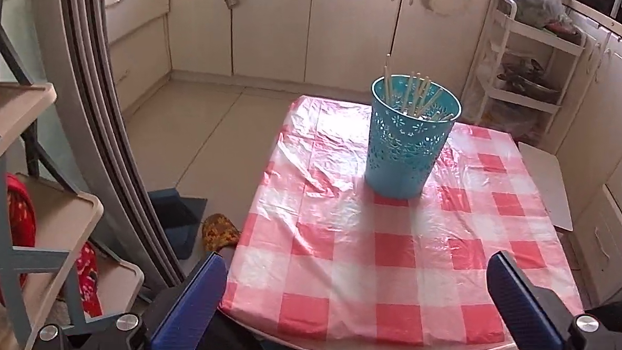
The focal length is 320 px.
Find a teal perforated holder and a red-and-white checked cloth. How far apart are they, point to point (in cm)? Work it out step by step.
Teal perforated holder: at (410, 136), depth ≈ 41.6 cm
Red-and-white checked cloth: at (388, 273), depth ≈ 39.4 cm
Difference in the image plane ≈ 17.7 cm
Depth difference = 41.6 - 39.4 = 2.2 cm
Total distance = √(difference in the image plane² + depth difference²) = √(17.7² + 2.2²) = 17.8 cm
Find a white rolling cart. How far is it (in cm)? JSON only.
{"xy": [530, 73], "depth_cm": 115.1}
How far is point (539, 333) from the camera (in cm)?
6.8
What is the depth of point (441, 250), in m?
0.432
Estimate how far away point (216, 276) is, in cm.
10.3
